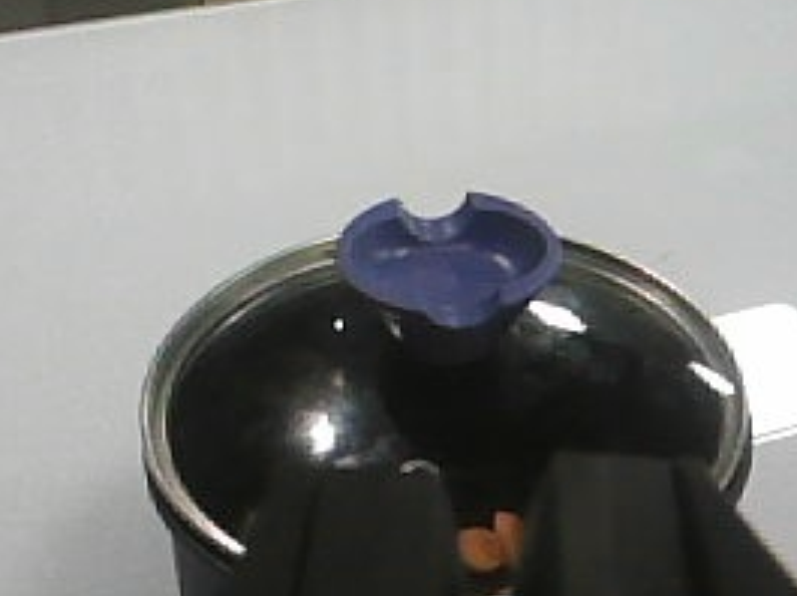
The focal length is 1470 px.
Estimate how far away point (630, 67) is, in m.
0.847
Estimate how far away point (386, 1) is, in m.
0.940
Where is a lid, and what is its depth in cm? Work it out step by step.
Location: (278, 377)
Edges: (141, 415), (727, 351)
Size in the image = √((727 − 141)² + (415 − 351)²) = 589 px
Actual size ≈ 16.9 cm
Depth = focal length × actual size / size in the image = 1470 × 16.9 / 589 = 42.2 cm
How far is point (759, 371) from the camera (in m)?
0.576
